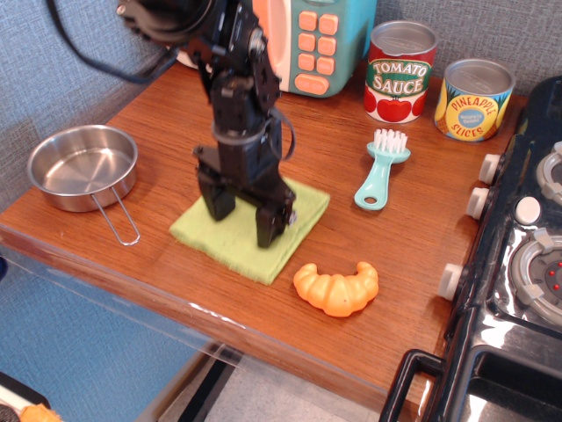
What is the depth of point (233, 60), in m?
0.311
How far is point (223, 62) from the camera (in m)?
0.322
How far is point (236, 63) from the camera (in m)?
0.317
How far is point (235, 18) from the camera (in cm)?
30.4
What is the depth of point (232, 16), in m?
0.305
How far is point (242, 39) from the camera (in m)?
0.312
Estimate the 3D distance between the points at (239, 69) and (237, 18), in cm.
3.3
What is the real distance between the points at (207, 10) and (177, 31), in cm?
1.8
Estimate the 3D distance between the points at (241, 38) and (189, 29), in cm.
5.3
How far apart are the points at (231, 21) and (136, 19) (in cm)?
5.3
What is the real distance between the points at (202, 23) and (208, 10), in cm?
0.7
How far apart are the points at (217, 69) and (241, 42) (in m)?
0.035
